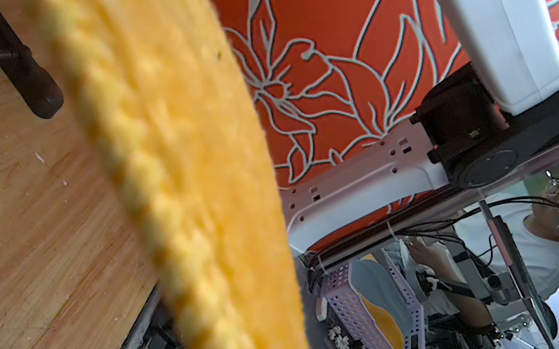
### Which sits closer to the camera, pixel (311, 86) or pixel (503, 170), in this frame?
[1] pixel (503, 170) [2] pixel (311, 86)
[1] pixel (503, 170)

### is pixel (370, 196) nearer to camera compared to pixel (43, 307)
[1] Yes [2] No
[2] No

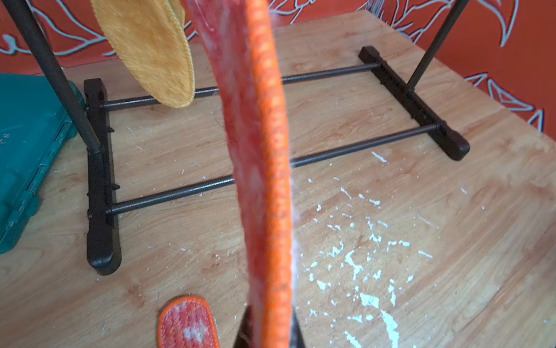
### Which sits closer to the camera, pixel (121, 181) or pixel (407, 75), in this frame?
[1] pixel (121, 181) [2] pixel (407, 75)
[1] pixel (121, 181)

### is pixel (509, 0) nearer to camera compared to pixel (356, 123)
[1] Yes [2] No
[2] No

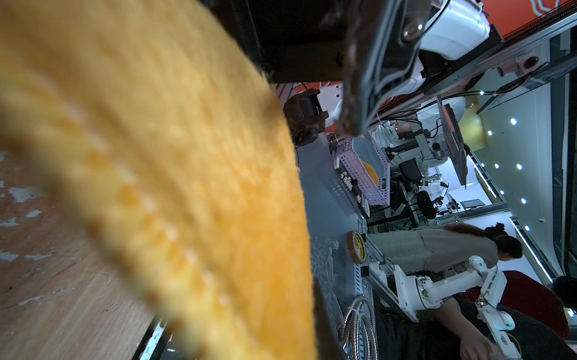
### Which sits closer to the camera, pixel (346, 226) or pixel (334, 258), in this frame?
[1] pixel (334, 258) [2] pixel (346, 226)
[1] pixel (334, 258)

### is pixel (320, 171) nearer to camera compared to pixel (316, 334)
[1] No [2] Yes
[1] No

